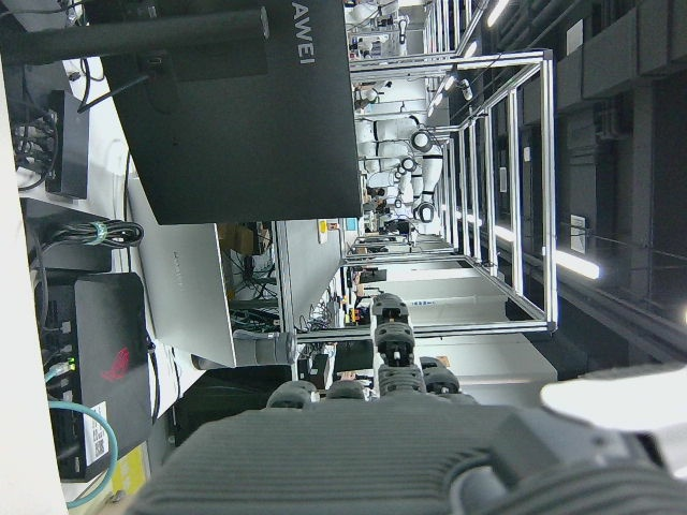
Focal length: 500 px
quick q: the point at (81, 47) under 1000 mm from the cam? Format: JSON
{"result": true}
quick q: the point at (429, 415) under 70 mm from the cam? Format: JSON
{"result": false}
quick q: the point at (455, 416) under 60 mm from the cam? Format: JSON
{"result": false}
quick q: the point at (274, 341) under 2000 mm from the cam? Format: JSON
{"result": true}
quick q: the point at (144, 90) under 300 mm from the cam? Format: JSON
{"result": false}
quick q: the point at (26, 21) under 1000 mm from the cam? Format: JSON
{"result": true}
